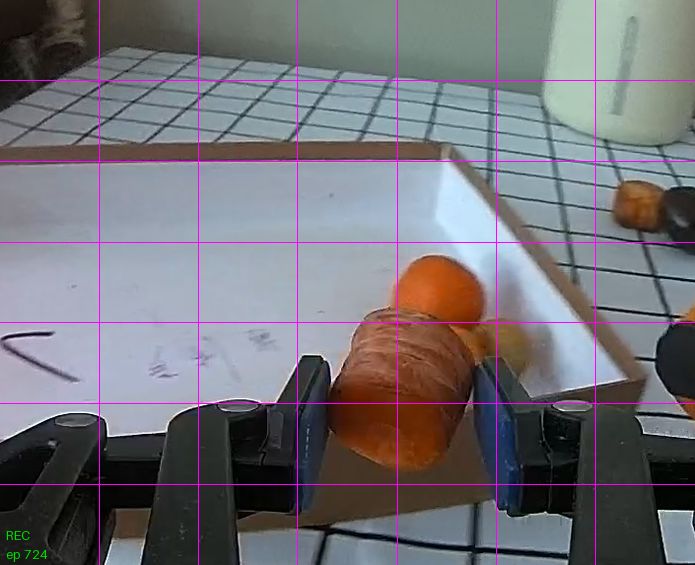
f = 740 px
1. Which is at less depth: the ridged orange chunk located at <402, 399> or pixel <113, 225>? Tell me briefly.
The nearer one is the ridged orange chunk located at <402, 399>.
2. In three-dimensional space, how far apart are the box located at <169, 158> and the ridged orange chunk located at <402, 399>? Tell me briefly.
About 27.0 cm apart.
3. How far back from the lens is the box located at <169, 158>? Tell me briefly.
36.9 cm, roughly.
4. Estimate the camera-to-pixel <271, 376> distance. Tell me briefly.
28.8 cm.
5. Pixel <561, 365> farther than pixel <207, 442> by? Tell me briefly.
Roughly 18.5 cm farther from the camera.
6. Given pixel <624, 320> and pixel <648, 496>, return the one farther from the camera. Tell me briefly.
Pixel <624, 320> is deeper.
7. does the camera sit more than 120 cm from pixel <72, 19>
Nope
